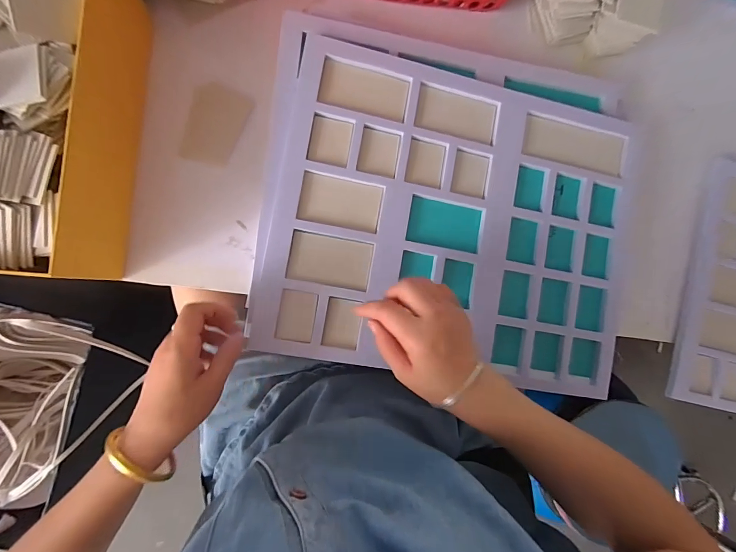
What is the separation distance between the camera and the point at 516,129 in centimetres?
42.9

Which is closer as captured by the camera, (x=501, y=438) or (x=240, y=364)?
(x=501, y=438)

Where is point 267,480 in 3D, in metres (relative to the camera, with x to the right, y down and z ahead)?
(-0.082, 0.167, 0.289)

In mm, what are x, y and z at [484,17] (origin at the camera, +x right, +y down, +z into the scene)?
(175, -387, 530)

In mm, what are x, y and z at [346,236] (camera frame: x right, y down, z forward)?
(-24, -44, 397)

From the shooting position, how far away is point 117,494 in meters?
0.29

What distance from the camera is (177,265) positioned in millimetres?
430

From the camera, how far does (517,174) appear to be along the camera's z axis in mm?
423

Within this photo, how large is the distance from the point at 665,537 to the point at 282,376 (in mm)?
394

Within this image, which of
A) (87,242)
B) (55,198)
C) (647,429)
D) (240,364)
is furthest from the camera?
(647,429)

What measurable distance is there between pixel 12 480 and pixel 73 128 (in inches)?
24.77

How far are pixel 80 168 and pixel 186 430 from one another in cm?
24.6

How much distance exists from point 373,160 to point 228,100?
20.3cm

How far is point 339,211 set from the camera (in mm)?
397

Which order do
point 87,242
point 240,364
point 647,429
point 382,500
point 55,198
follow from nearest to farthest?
point 382,500, point 55,198, point 87,242, point 240,364, point 647,429

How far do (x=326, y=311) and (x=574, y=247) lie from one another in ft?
1.03

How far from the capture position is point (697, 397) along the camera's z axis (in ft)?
1.61

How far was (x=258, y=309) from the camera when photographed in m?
0.38

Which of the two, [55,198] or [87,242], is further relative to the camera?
[87,242]

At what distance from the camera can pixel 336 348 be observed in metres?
0.39

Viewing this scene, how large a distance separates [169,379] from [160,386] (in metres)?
0.01

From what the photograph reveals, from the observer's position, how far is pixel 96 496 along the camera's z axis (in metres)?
0.28

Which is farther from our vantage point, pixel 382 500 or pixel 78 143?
pixel 78 143
